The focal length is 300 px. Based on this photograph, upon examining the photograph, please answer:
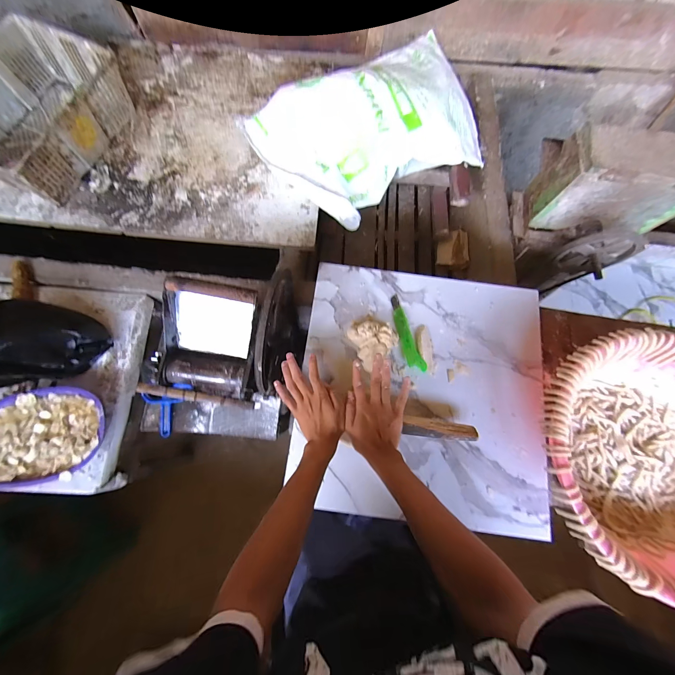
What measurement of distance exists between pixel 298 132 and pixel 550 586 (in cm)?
183.2

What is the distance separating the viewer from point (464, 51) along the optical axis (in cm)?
116.2

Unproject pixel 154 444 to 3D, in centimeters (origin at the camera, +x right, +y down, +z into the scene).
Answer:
(-80.0, 46.8, 130.8)

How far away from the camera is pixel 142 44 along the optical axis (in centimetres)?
109.6

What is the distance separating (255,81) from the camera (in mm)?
1079

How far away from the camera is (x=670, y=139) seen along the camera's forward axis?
0.726 meters

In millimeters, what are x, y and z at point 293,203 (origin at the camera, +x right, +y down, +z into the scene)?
(-141, -427, 955)

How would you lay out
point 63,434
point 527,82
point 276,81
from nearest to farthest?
point 63,434 < point 276,81 < point 527,82

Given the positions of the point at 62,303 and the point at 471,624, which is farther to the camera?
the point at 62,303

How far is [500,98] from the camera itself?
1.293m

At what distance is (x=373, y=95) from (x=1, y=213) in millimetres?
1168

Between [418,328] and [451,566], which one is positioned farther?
[418,328]

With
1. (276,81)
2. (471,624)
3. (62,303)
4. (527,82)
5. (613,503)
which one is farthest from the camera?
(527,82)

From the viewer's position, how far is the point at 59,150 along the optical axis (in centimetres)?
85.3

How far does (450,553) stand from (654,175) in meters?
0.934

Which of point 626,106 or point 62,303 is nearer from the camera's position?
point 62,303

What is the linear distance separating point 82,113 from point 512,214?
1.338m

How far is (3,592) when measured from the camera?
40.81 inches

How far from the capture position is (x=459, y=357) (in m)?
0.627

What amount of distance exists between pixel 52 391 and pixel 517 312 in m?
1.135

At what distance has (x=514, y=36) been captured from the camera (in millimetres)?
1123

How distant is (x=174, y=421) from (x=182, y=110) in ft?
3.423

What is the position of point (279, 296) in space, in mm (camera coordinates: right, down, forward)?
(-116, -83, 598)
